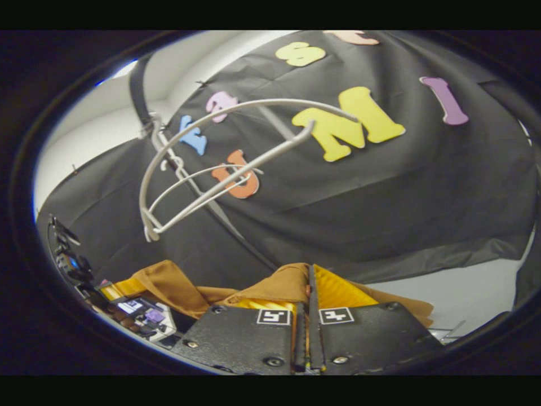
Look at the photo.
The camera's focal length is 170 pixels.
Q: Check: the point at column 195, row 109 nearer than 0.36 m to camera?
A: No
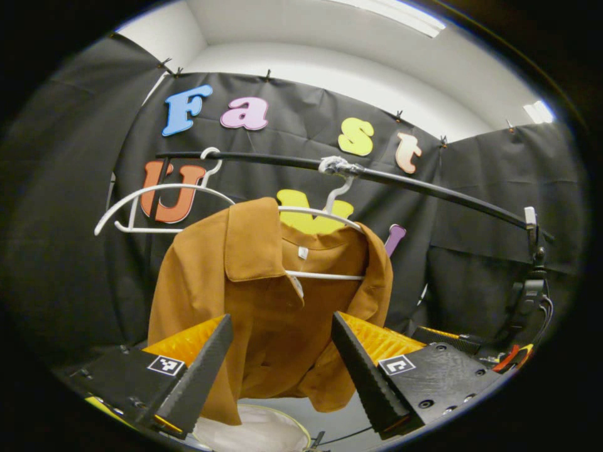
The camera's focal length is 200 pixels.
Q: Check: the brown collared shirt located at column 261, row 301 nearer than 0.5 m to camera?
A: Yes
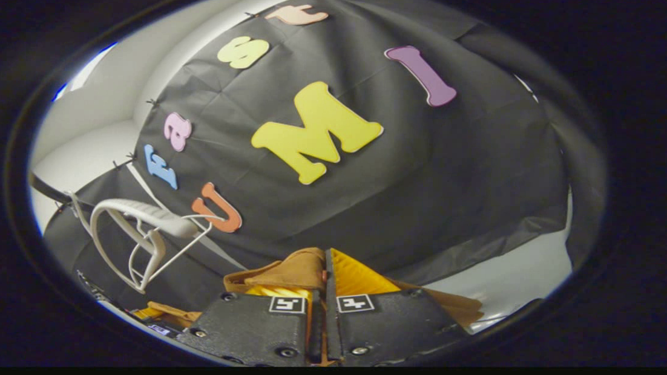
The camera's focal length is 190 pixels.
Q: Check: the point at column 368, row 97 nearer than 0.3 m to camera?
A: No
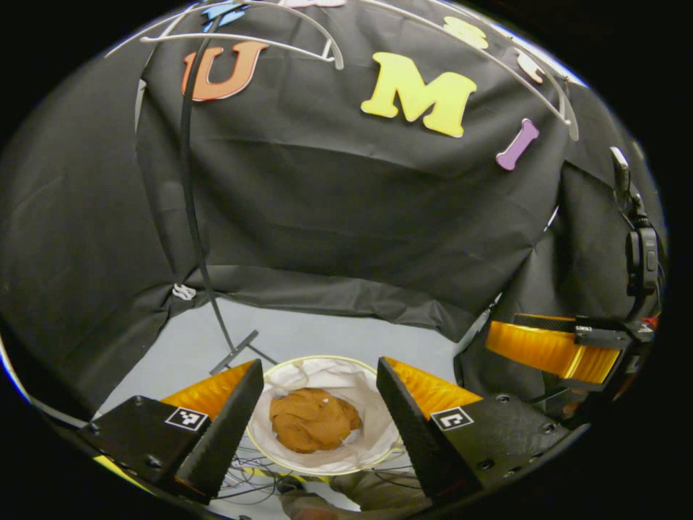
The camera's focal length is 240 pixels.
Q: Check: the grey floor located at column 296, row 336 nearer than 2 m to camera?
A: Yes
